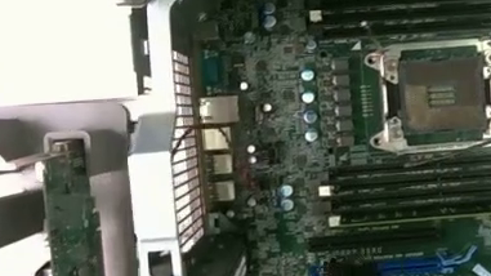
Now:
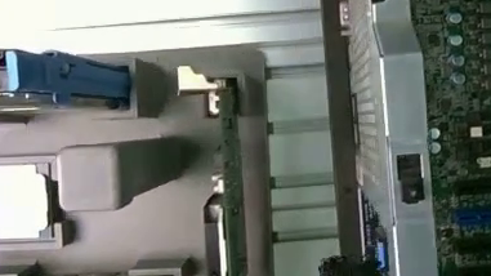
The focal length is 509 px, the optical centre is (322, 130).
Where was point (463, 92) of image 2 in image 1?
[318, 148]
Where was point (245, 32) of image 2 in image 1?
[107, 87]
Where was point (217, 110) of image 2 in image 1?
[43, 178]
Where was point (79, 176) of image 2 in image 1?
out of view
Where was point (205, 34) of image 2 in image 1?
[68, 88]
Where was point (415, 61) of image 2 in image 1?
[163, 159]
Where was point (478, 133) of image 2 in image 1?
[326, 192]
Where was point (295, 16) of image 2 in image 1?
hidden
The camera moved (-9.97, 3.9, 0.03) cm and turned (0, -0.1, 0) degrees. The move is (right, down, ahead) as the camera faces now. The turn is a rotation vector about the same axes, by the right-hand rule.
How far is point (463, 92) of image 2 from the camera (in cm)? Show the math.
Match in image 1: (318, 148)
Lens distortion: small
With the camera's turn undone = (318, 148) rotated by (0, 0.1, 0) degrees = (319, 148)
Disparity in x = 319 - 463 = -144 px
Pixels from centre = 319 - 322 = -3 px
Depth = (focal length * move right - pixels from centre * move ahead) / disparity = (509 * (-9.97) - (-3) * 0.03) / (-144) = (-5074.73 - (-0.09)) / (-144) = -5074.64 / (-144) = 35.2 cm
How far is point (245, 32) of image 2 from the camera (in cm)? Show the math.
Match in image 1: (107, 87)
Lens distortion: small
With the camera's turn undone = (107, 87) rotated by (0, 0.1, 0) degrees = (108, 87)
Disparity in x = 108 - 245 = -137 px
Pixels from centre = 108 - 322 = -214 px
Depth = (focal length * move right - pixels from centre * move ahead) / disparity = (509 * (-9.97) - (-214) * 0.03) / (-137) = (-5074.73 - (-6.42)) / (-137) = -5068.31 / (-137) = 37.0 cm
